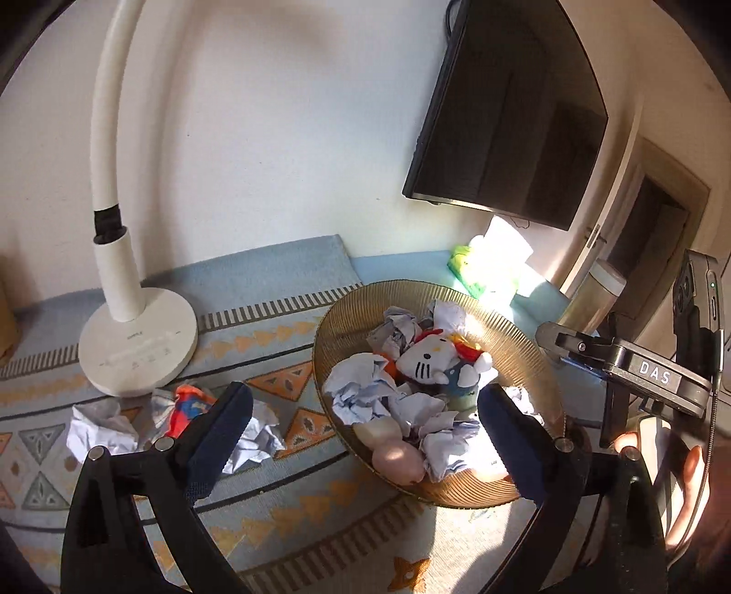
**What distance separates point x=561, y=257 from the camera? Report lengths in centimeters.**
approximately 145.2 cm

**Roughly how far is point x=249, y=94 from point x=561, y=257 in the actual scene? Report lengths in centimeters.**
approximately 185.7 cm

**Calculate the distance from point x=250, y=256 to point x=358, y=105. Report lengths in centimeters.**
approximately 26.5 cm

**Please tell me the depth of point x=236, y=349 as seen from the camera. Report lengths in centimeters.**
approximately 28.4 cm

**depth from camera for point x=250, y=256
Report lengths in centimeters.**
approximately 37.9 cm

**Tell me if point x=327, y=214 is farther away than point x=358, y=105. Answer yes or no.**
yes

